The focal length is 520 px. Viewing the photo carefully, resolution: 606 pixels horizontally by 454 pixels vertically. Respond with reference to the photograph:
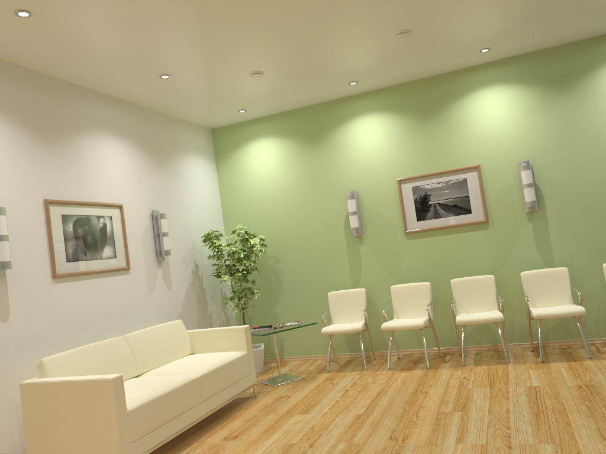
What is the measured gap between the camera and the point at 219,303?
7.04m

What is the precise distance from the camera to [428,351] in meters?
6.41

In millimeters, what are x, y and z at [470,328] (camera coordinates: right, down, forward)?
(1992, 1217, 6255)

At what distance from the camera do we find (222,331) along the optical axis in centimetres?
551

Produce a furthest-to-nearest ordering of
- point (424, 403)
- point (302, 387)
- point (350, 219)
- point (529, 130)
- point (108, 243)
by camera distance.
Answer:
point (350, 219) → point (529, 130) → point (302, 387) → point (108, 243) → point (424, 403)

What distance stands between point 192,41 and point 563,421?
4155 millimetres

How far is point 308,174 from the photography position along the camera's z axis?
6988 mm

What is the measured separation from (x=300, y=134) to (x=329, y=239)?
57.4 inches

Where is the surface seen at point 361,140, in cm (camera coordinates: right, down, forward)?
(75, -110, 673)

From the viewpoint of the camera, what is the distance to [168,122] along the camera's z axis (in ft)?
21.4

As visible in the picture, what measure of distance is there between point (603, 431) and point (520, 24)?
12.3ft

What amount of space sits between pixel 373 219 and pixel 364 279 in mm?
779

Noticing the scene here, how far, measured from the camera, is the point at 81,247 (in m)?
4.89

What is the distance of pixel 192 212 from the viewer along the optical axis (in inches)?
266

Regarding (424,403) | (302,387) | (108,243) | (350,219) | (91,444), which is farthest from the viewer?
(350,219)

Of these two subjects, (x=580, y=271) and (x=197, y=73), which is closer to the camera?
(x=197, y=73)

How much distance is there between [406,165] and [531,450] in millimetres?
3900

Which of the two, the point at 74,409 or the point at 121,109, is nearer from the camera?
the point at 74,409

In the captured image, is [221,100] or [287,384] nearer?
[287,384]

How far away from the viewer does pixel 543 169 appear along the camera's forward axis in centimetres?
597

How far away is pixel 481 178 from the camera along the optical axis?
619 cm

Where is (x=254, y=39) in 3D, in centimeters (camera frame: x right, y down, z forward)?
(-43, -167, 466)

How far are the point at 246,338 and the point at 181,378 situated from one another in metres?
1.11
